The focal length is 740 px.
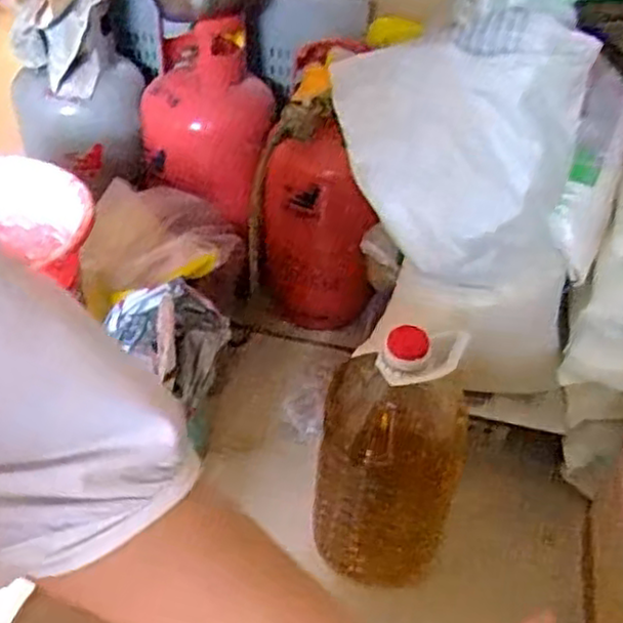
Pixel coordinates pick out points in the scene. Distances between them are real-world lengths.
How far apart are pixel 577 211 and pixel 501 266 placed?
0.650 feet

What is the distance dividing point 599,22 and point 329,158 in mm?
564

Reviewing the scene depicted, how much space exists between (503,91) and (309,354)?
877mm

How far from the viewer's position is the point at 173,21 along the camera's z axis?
1636 mm

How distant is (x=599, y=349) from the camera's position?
1.335 metres

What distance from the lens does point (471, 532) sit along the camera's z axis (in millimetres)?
1576

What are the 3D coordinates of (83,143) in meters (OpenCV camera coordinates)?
(-0.535, -0.393, 1.735)

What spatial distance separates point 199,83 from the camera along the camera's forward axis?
5.298 ft

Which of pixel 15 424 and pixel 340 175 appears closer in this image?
pixel 15 424

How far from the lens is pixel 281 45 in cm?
180.4

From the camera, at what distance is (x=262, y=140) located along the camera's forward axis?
1.615 metres

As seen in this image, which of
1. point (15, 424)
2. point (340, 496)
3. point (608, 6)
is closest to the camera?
point (15, 424)

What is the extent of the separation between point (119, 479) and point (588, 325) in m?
1.184

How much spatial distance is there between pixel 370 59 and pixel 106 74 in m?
0.768

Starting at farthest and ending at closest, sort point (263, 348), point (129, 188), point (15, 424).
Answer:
point (263, 348)
point (129, 188)
point (15, 424)

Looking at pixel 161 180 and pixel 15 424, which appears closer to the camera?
pixel 15 424

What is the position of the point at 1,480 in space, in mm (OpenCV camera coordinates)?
(-110, 60, 260)

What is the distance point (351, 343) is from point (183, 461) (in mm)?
1504

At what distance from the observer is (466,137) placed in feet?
4.190

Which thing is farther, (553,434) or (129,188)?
(129,188)

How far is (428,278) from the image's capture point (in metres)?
1.403

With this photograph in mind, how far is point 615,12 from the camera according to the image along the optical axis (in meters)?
1.383

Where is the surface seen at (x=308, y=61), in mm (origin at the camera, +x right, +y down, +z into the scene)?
(-6, -523, 1564)
